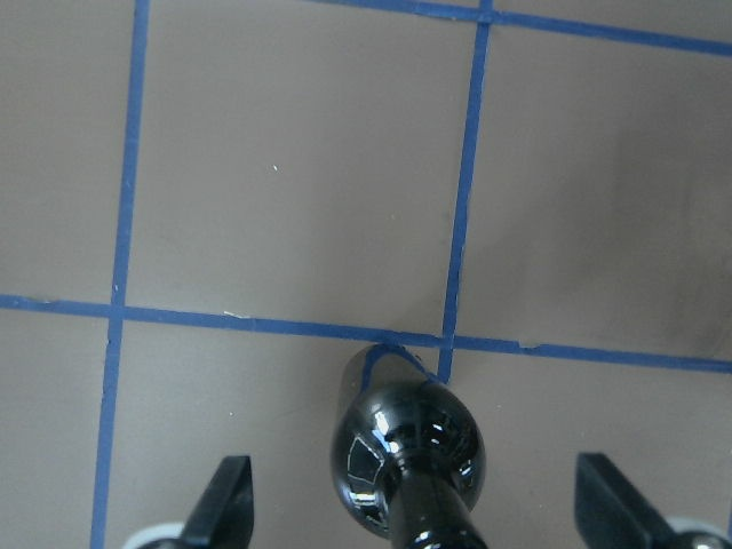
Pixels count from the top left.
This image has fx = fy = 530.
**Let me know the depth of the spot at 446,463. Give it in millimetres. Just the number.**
219

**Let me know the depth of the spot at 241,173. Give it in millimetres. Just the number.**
385

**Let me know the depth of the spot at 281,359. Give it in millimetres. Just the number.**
392

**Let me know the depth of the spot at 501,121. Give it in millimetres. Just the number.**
394

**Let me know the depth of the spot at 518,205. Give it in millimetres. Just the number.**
397

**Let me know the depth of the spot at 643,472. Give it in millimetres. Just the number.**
409

